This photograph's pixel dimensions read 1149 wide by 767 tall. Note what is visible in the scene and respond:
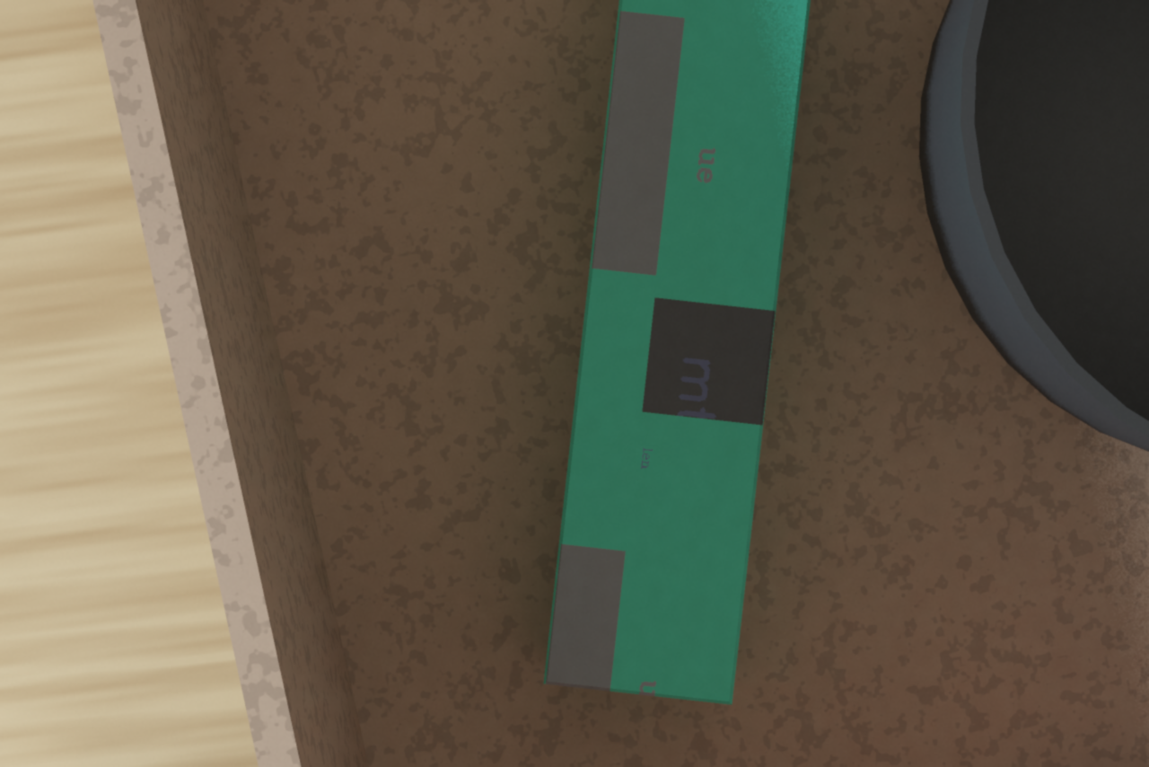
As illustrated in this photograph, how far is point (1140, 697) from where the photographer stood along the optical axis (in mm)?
665

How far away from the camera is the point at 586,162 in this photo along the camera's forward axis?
0.665 meters

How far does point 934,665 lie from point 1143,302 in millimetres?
104

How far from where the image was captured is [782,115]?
628mm

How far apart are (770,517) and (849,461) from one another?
0.024m

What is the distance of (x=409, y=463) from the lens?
66.6cm

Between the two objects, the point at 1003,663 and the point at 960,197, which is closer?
the point at 960,197

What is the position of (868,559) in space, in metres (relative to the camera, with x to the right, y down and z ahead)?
(0.074, 0.044, 0.665)

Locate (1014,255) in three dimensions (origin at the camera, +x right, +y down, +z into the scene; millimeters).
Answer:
(110, -32, 660)

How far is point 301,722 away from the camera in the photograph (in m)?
0.564

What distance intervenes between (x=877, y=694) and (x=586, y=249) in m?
0.134

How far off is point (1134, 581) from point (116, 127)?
0.280 metres

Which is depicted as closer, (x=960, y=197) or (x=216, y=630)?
(x=960, y=197)

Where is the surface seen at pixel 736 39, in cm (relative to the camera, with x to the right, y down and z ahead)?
(3.8, -8.2, 62.8)

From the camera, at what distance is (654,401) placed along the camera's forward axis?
629 mm

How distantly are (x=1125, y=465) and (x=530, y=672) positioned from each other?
0.158 meters

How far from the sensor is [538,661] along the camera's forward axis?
0.666 m

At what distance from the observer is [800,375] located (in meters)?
0.665

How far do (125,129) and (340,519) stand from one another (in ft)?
0.492

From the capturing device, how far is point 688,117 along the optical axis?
0.628 m

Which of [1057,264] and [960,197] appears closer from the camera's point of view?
[960,197]
